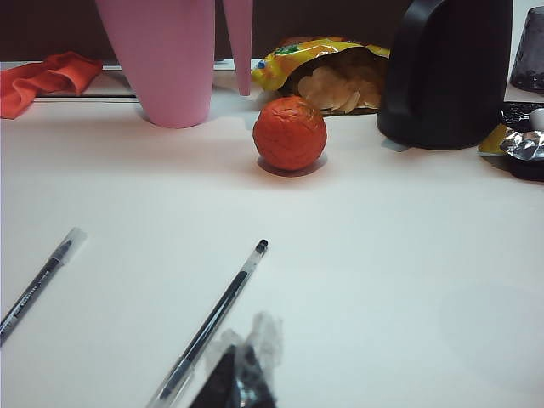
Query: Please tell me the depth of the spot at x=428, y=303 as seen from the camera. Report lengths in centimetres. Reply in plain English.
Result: Along the camera's viewing axis, the spot at x=428, y=303 is 25.9 centimeters out.
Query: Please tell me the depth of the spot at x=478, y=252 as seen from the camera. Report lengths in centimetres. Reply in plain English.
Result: Along the camera's viewing axis, the spot at x=478, y=252 is 29.5 centimeters out.
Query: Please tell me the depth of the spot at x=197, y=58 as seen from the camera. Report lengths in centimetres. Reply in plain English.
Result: Along the camera's viewing axis, the spot at x=197, y=58 is 45.1 centimeters out.
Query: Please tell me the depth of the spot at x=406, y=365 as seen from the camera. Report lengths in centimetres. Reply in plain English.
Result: Along the camera's viewing axis, the spot at x=406, y=365 is 22.3 centimeters out.
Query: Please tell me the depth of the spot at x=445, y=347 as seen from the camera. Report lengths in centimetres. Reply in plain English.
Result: Along the camera's viewing axis, the spot at x=445, y=347 is 23.2 centimeters out.
